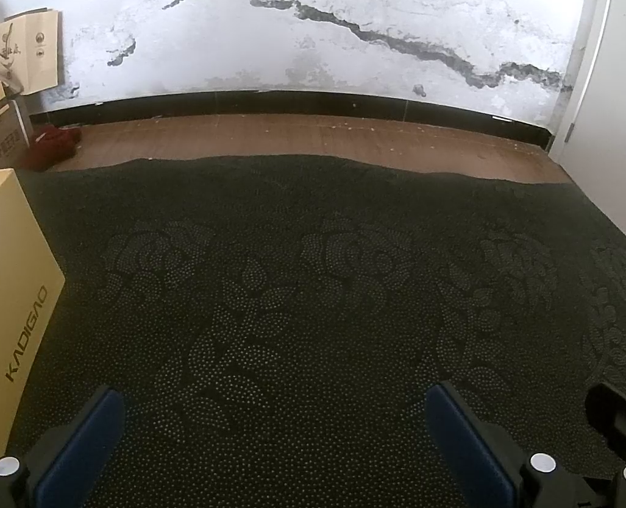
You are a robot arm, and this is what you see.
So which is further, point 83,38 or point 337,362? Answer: point 83,38
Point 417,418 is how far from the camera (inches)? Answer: 8.1 inches
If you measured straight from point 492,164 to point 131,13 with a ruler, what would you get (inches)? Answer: 60.4 inches
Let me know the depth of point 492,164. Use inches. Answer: 54.7 inches
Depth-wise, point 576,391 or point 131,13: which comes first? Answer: point 576,391
